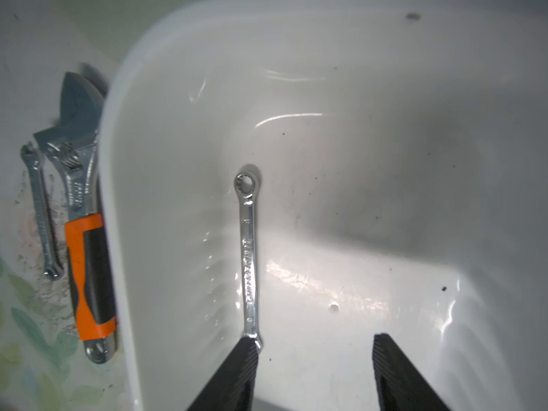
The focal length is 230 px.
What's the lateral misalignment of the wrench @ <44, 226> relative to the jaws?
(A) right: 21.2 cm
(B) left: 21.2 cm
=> B
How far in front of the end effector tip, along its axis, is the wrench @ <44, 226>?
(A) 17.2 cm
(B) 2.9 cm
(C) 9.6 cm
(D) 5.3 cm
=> C
